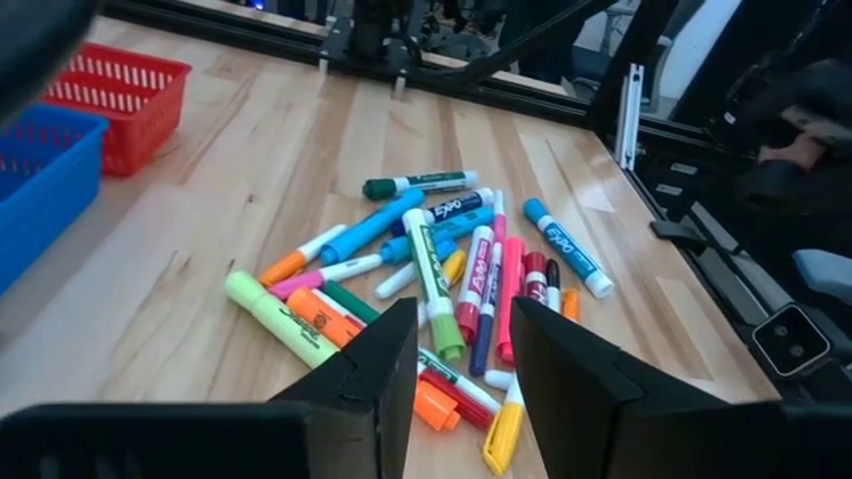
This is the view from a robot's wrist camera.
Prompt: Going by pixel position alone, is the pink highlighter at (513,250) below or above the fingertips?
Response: above

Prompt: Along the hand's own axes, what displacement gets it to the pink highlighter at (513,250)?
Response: 2.3 in to the right / 2.8 in down / 9.2 in forward

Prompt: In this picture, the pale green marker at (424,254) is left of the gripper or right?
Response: left

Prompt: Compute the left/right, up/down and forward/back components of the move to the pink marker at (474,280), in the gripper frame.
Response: 0.9 in to the right / 3.0 in down / 7.4 in forward

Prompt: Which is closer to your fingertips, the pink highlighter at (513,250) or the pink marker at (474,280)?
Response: the pink marker

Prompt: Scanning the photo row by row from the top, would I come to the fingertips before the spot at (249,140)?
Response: no

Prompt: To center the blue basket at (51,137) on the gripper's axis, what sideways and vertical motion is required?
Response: 10.2 in to the left / 1.0 in up

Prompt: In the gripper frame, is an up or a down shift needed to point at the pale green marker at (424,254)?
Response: down

